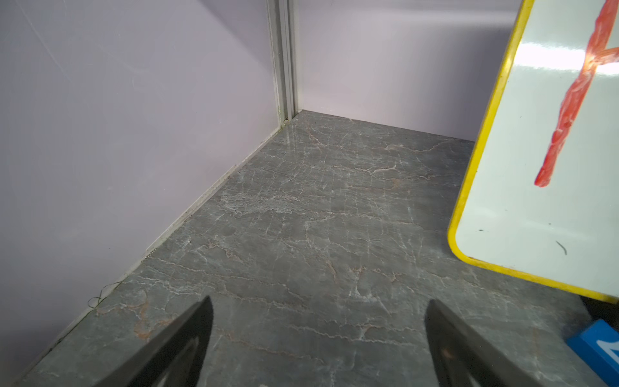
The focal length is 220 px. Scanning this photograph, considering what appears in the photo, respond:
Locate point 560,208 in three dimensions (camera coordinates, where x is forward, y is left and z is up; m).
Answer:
(0.165, -0.191, -0.013)

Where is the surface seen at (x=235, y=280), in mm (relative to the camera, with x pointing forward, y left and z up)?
(204, 70, -79)

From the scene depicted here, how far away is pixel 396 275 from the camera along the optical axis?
206mm

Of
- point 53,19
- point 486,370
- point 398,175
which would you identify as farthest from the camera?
point 398,175

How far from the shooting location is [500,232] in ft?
0.585

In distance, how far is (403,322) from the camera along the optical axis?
17.7 centimetres

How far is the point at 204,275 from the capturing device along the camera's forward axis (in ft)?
0.684

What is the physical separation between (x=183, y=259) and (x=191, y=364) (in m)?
0.163

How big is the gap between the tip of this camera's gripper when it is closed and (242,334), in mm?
110

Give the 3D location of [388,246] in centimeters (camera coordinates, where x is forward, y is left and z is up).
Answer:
(22.8, -8.2, -5.5)

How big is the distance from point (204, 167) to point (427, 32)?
382mm

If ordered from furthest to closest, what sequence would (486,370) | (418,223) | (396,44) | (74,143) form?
(396,44), (418,223), (74,143), (486,370)

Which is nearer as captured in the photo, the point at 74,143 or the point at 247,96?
the point at 74,143

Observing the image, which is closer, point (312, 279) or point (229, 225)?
point (312, 279)

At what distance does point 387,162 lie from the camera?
335 mm

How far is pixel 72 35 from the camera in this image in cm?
17.1

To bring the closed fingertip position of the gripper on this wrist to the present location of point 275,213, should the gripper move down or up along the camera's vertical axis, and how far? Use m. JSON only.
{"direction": "up", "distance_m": 0.025}

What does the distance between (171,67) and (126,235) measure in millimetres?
183

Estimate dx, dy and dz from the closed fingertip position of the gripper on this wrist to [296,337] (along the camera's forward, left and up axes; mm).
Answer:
(76, 11, -58)

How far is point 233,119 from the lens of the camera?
0.345 m

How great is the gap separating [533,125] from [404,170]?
0.165 meters

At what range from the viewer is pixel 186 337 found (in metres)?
0.078

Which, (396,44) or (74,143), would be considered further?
(396,44)

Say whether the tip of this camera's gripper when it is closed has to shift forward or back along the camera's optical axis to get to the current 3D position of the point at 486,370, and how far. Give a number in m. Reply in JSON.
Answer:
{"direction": "back", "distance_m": 0.033}

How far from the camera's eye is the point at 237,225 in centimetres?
25.2

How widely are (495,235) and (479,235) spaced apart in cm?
1.1

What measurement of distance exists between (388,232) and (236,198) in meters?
0.190
